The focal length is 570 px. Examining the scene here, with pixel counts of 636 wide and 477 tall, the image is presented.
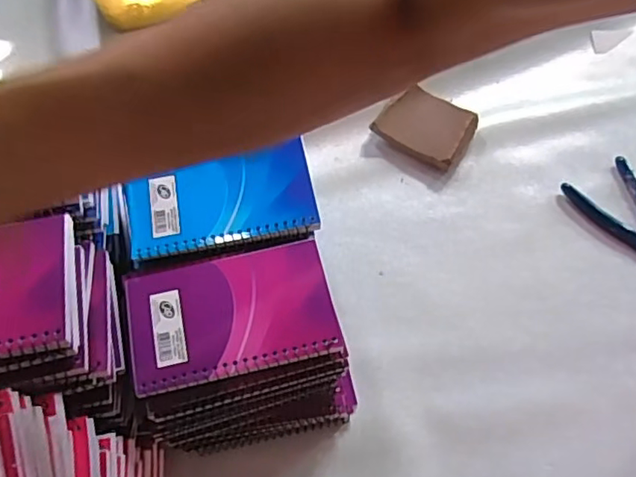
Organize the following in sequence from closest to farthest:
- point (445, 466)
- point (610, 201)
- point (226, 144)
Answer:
point (226, 144), point (445, 466), point (610, 201)

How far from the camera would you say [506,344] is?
18.61 inches

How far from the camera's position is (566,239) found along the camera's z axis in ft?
1.698

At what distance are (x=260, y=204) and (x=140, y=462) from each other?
7.58 inches

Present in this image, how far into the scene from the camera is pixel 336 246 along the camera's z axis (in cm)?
52.3

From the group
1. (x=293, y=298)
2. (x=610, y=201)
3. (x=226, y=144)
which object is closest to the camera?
(x=226, y=144)

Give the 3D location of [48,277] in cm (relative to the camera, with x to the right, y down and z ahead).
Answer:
(-15.6, 2.3, 32.8)

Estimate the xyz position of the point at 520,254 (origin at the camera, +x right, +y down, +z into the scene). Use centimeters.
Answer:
(18.5, 1.6, 51.3)

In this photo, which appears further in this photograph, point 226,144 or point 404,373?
point 404,373

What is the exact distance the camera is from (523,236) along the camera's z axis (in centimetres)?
52.2

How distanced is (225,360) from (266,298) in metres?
0.048

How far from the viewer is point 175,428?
38.4 cm

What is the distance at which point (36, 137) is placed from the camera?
21.5cm

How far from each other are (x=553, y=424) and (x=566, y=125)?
30.7 centimetres

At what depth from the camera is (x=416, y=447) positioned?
0.436 meters

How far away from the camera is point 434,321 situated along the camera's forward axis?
486mm

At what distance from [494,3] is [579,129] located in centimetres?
39.1

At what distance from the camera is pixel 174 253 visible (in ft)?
1.292

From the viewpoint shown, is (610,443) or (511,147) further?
(511,147)

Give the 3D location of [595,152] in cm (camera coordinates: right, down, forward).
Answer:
(27.4, -8.3, 56.1)

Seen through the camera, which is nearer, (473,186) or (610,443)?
(610,443)

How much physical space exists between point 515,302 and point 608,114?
236 mm

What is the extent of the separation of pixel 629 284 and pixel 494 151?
17.6 centimetres
